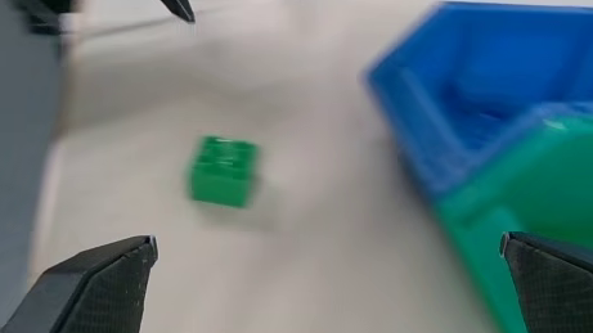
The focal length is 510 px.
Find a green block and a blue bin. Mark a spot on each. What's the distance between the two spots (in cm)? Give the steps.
Green block: at (225, 166), depth ≈ 25.4 cm
Blue bin: at (479, 76), depth ≈ 32.2 cm
Gap in the image plane ≈ 16.3 cm
Depth gap = 32.2 - 25.4 = 6.8 cm
Distance = √(gap in the image plane² + depth gap²) = √(16.3² + 6.8²) = 17.7 cm
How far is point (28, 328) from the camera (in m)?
0.063
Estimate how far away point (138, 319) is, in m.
0.092
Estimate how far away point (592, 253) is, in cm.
8.1
